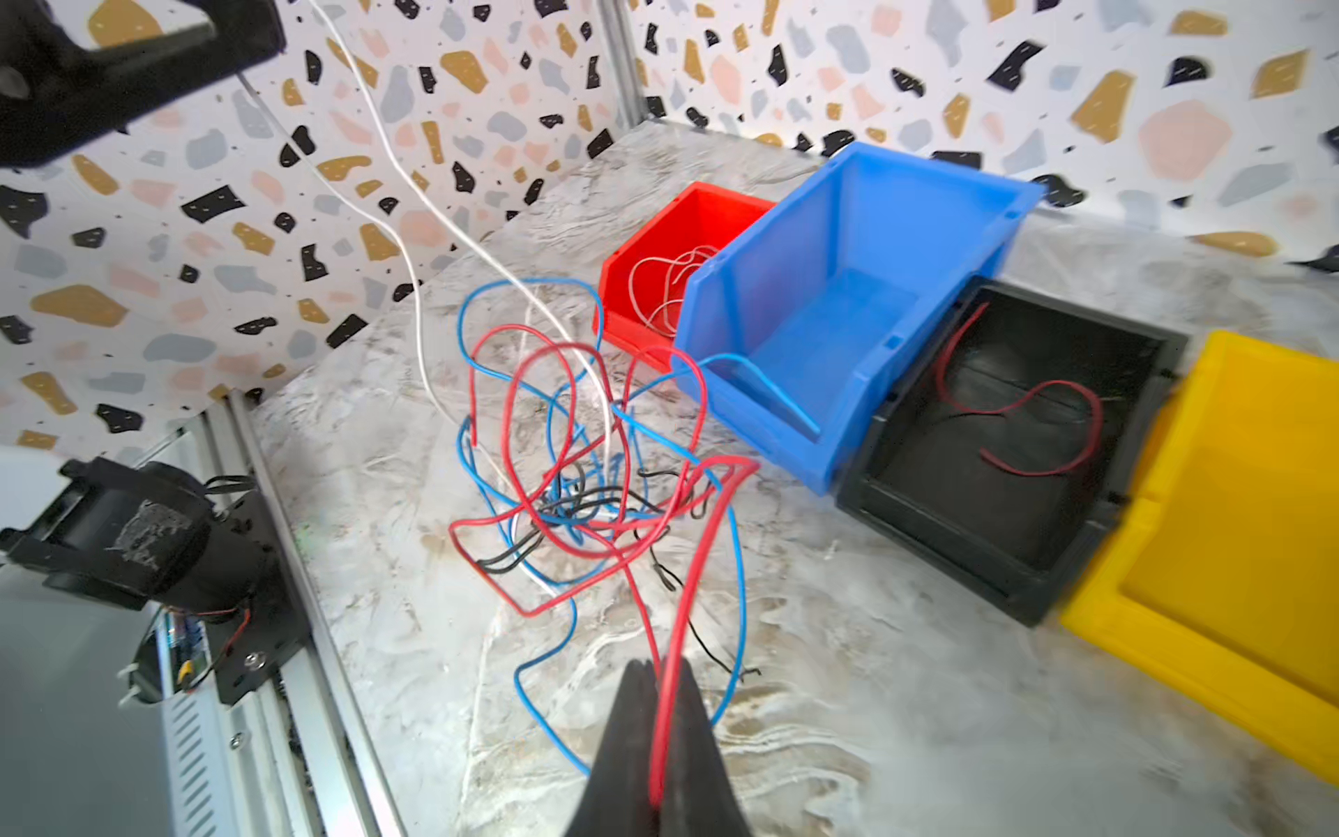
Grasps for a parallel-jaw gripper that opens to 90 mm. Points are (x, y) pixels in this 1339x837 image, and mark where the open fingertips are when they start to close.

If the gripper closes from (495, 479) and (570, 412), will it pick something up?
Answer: No

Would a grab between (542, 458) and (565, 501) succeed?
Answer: Yes

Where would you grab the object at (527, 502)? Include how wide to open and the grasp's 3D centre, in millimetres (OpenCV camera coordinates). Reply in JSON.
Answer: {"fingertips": [[520, 523], [589, 448]], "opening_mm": 83, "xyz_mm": [-90, 56, 410]}

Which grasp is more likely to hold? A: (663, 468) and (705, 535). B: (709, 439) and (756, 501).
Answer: A

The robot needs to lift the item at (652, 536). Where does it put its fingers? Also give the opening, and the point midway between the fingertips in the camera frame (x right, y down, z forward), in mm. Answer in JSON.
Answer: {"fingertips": [[647, 512], [683, 534]], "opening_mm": 35, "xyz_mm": [4, 77, 362]}

